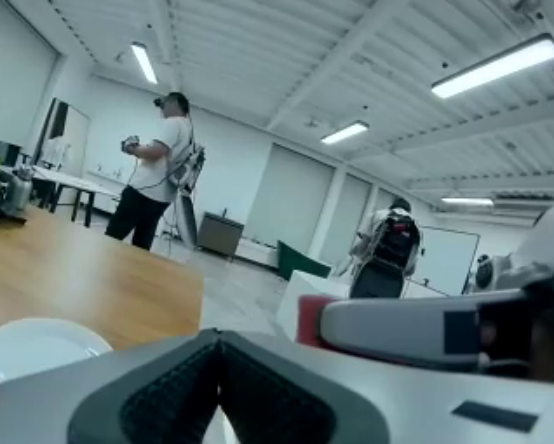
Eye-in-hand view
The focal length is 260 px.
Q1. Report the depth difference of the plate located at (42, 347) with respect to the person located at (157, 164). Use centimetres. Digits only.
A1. -154

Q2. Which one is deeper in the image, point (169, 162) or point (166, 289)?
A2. point (169, 162)

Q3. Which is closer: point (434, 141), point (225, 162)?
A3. point (434, 141)

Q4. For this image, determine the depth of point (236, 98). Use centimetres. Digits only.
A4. 411

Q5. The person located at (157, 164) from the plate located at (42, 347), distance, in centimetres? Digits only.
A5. 176

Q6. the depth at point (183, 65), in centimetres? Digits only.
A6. 335

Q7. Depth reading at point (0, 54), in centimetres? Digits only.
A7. 177

